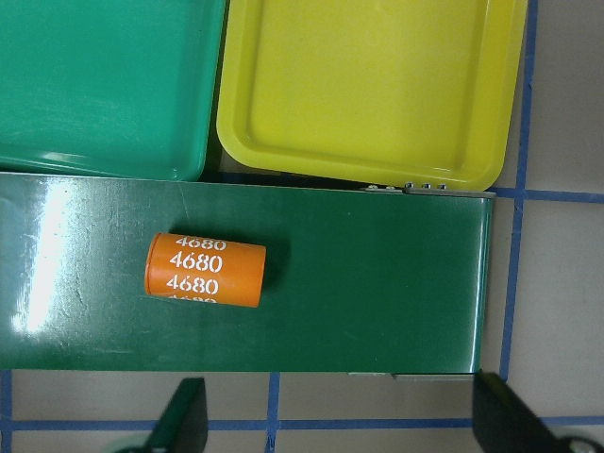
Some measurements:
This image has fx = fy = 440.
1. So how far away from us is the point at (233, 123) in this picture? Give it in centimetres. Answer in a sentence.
The depth of the point at (233, 123) is 37.9 cm.
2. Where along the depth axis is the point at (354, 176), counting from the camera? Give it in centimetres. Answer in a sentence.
The point at (354, 176) sits 39.2 cm from the camera.
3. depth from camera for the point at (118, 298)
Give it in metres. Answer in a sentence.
The z-distance from the camera to the point at (118, 298) is 0.337 m.
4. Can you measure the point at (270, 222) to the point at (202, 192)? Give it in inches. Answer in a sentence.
Between the point at (270, 222) and the point at (202, 192), the distance is 2.3 in.
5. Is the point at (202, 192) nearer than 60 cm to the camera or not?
yes
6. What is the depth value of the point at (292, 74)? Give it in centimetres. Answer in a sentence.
Relative to the camera, the point at (292, 74) sits at a depth of 40.5 cm.
